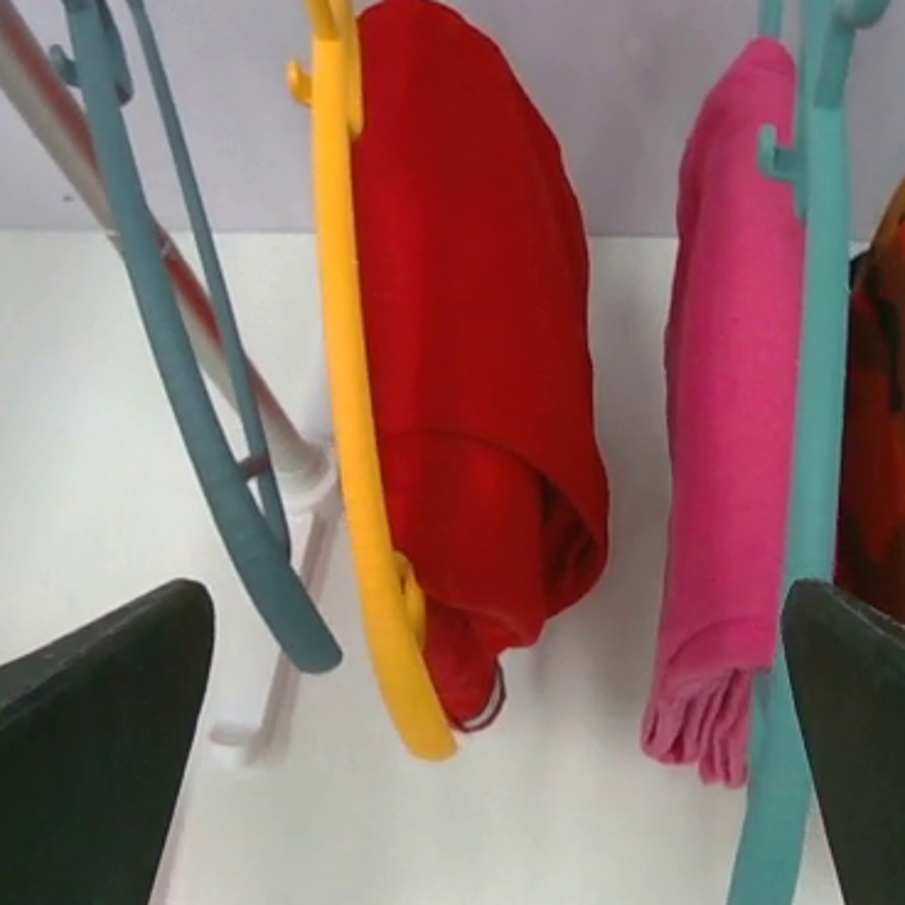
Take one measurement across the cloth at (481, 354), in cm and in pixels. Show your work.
Physical size ≈ 26.3 cm
Edges: (450, 11), (508, 648)
Size in pixels = √((508 - 450)² + (648 - 11)²) = 640 px
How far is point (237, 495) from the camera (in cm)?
26.5
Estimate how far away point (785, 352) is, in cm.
31.2
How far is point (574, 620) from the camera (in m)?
0.591
